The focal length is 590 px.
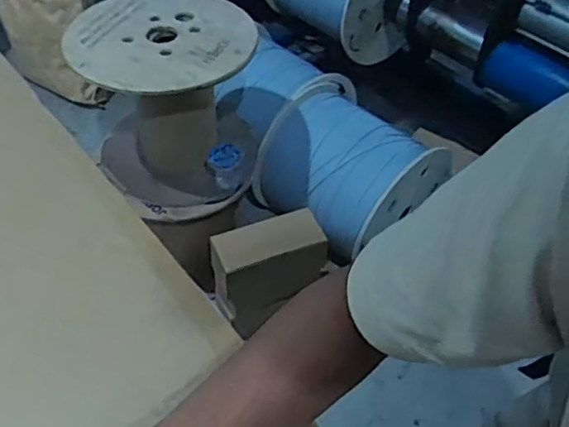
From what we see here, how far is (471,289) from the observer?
32.5cm

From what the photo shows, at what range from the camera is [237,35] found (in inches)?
41.80

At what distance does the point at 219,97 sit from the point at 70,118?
1.896ft

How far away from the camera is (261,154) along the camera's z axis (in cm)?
140.3

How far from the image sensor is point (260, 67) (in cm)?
139.2

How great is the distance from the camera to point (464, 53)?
1.39m

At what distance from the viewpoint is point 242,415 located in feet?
1.16

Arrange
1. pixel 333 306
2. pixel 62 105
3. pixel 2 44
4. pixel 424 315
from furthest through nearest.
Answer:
pixel 2 44
pixel 62 105
pixel 333 306
pixel 424 315

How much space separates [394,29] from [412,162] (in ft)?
1.27

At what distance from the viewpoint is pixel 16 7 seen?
159.2 centimetres

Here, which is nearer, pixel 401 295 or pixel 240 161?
pixel 401 295

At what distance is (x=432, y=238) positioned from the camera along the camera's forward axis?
1.167 feet

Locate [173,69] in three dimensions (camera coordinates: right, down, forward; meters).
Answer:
(-0.186, -0.241, 0.991)

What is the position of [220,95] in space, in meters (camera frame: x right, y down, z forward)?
(-0.153, -0.280, 1.409)

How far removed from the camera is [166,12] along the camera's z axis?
1.11 metres

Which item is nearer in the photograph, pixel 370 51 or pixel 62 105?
pixel 370 51

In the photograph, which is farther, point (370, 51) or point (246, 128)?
point (370, 51)

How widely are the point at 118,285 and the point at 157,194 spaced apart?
0.67 metres

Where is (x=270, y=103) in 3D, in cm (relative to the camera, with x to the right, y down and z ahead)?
(-3.5, -26.5, 141.9)

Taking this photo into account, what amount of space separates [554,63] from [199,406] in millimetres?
1138

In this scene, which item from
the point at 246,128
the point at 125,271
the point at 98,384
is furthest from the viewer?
the point at 246,128

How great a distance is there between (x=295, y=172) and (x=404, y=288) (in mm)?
1098

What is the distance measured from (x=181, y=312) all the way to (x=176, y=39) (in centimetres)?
69.8
